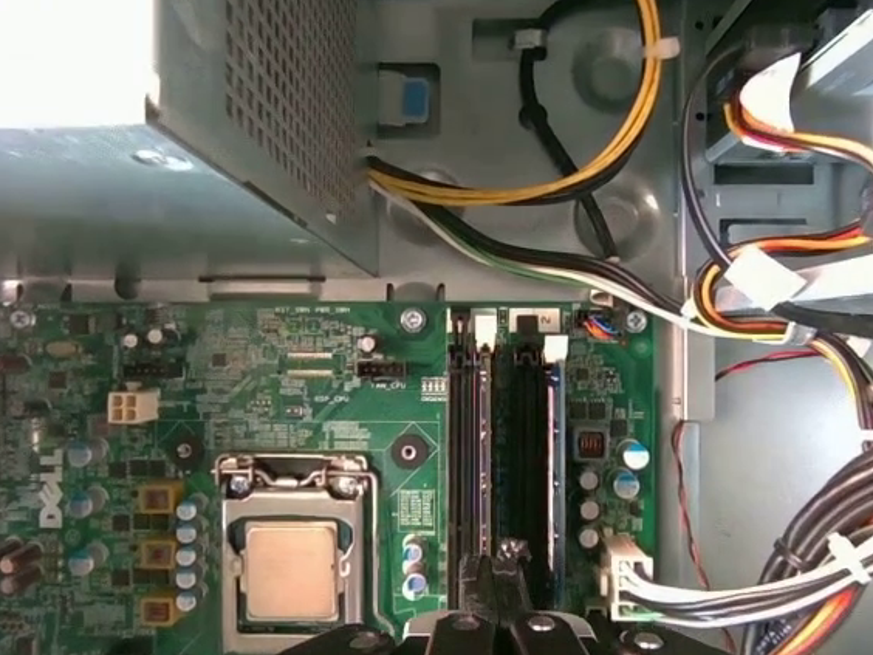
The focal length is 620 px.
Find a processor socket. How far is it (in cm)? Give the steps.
Location: (291, 558)
Edges: (291, 521), (291, 623)
Apparent span = 623 - 521 = 102 px
Physical span ≈ 3.3 cm
Depth = focal length · physical span / apparent span = 620 · 3.3 / 102 = 20.1 cm
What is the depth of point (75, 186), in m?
0.088
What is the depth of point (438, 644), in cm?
9.7
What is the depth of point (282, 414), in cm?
20.3
